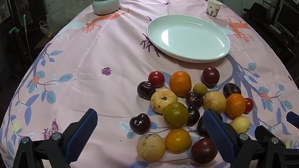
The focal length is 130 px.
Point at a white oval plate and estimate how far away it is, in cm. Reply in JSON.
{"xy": [188, 37], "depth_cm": 38.2}
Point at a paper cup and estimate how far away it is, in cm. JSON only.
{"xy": [213, 8], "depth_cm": 48.0}
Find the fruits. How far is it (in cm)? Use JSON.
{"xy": [183, 107], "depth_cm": 18.0}
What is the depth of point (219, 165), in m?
0.133
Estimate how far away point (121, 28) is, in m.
0.432
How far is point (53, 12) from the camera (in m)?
0.797
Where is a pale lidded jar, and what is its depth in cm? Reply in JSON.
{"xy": [106, 3], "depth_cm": 50.8}
